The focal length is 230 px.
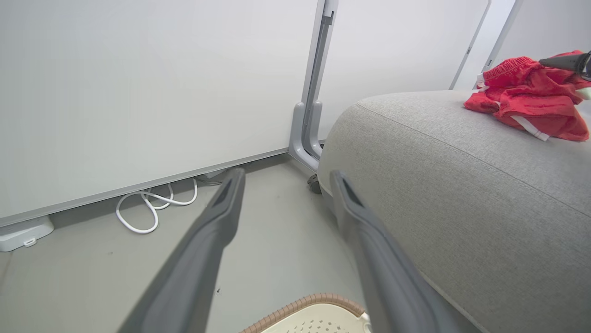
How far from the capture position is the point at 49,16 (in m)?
0.319

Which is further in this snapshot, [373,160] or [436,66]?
[436,66]

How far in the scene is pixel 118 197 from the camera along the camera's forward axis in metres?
0.594

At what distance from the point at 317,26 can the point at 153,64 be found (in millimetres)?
430

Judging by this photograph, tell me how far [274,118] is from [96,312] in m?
0.584

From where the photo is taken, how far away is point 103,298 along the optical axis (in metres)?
0.391

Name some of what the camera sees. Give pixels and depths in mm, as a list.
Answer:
- wall panel (138,93): 446 mm
- grey post (313,125): 802 mm

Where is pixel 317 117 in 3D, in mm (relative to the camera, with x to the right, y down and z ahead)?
(80, -146, 793)

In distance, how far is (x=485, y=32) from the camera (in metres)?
1.054

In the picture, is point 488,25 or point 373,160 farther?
point 488,25

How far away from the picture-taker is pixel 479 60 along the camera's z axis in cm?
110.1

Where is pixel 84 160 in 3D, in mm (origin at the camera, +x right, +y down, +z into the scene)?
(-430, 4, 446)

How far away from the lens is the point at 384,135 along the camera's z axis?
1.349 ft

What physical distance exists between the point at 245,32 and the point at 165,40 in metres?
0.174

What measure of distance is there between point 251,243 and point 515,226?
0.477 m

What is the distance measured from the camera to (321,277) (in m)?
0.486

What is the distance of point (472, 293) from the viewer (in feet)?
1.041
